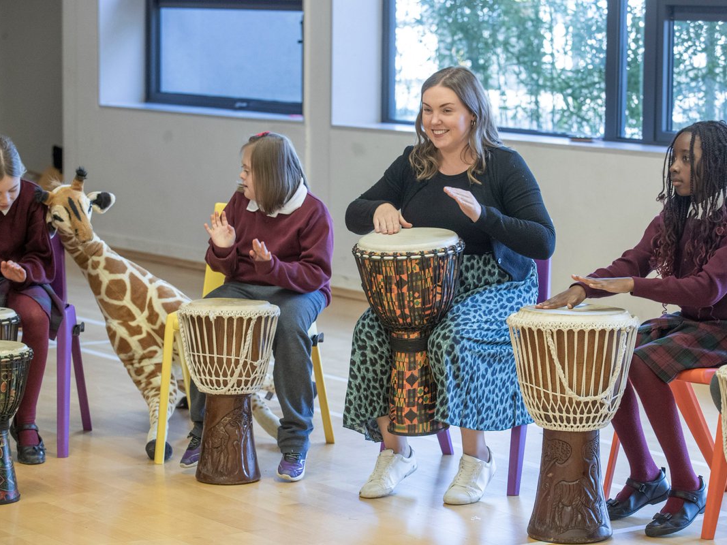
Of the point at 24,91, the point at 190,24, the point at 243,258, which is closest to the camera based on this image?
the point at 243,258

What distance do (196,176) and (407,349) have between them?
298 inches

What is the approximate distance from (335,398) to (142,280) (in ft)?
3.40

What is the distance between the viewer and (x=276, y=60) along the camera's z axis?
1304 cm

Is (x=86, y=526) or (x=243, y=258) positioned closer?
(x=86, y=526)

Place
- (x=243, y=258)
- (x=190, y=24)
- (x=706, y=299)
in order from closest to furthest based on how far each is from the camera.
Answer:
(x=706, y=299) → (x=243, y=258) → (x=190, y=24)

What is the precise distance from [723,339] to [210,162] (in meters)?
7.83

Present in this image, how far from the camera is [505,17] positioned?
10889 mm

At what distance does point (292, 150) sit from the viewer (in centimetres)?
641

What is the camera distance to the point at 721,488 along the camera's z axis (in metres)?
5.07

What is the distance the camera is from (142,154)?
13.7 metres

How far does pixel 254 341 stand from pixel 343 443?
0.91 m

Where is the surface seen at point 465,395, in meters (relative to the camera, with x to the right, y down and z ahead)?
(0.28, 0.33, 5.50)

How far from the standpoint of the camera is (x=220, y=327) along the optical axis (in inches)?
232

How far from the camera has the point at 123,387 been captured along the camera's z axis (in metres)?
8.00

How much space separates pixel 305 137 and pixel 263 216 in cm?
548

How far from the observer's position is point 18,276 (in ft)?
20.7

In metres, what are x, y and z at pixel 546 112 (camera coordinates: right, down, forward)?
(0.96, -0.84, 10.70)

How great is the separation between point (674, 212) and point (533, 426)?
68.8 inches

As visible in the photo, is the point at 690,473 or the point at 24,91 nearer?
the point at 690,473

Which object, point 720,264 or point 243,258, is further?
point 243,258

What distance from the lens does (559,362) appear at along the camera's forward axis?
5.04m

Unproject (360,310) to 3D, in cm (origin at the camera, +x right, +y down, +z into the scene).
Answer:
(-1, 20, 1075)
